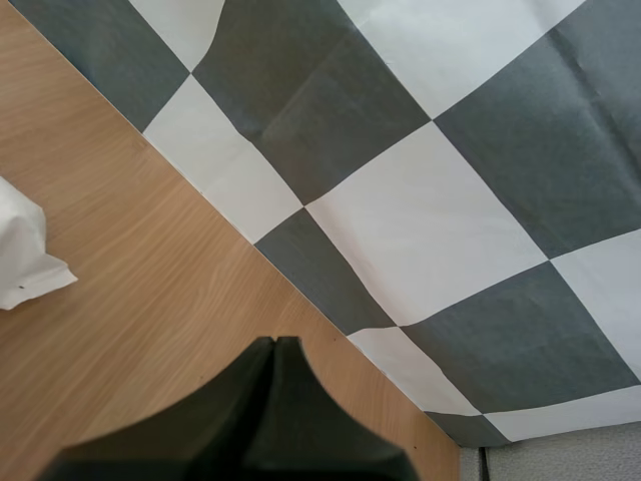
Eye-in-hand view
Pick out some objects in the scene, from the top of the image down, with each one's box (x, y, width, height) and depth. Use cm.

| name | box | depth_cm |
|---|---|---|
| checkered paper sheet | [12, 0, 629, 446] | 29.1 |
| white crumpled tissue | [0, 177, 77, 133] | 22.7 |

